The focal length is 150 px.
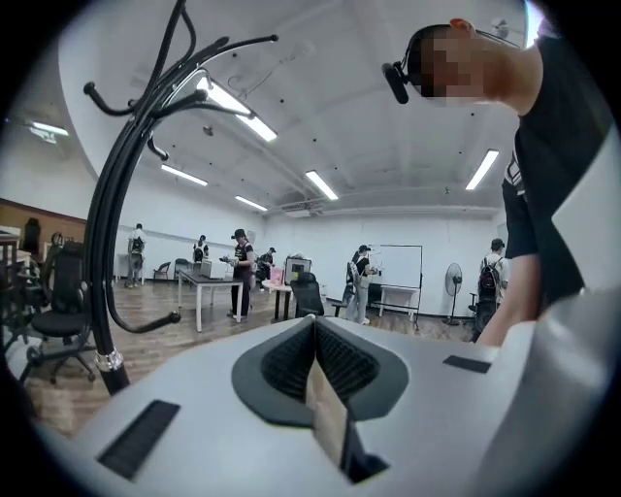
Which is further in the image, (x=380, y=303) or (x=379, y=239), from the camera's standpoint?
(x=379, y=239)

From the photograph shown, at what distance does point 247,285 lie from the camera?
2.479 metres

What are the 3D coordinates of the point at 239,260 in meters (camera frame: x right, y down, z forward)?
(-1.253, 0.226, 2.445)

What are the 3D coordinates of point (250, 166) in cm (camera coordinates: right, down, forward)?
(-151.8, -211.2, 333.9)

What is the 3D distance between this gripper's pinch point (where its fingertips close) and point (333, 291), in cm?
437.5

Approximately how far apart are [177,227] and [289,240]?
381.3 cm

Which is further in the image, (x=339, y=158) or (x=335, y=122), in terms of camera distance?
(x=339, y=158)

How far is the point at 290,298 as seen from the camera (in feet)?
13.438

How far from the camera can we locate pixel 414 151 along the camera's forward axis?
8.029ft

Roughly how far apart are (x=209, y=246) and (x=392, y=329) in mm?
5612

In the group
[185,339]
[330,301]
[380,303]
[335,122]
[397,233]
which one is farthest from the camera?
[330,301]

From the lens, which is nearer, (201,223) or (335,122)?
(335,122)

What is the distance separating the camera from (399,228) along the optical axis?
11.928ft

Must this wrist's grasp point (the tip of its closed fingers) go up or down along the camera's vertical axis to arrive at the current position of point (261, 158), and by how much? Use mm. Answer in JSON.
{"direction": "up", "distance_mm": 2015}

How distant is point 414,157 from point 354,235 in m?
2.601

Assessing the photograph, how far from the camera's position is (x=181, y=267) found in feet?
11.903

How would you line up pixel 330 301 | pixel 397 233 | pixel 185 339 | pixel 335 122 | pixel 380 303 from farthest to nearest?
pixel 330 301 → pixel 397 233 → pixel 380 303 → pixel 335 122 → pixel 185 339

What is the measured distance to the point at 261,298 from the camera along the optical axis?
149.98 inches

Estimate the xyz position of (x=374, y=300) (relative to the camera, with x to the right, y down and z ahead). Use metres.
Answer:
(1.574, 1.284, 3.281)

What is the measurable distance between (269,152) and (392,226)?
363.5 cm

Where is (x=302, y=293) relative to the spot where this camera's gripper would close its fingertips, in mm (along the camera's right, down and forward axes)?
(-110, 581, 1857)

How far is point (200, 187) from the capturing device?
12.610ft

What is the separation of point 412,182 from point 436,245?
6.223 feet

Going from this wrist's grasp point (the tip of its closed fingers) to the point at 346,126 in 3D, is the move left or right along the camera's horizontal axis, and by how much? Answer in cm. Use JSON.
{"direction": "right", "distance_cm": 68.8}

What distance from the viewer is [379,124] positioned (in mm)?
2050

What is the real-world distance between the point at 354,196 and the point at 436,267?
300.9 centimetres

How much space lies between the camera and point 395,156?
2740 mm
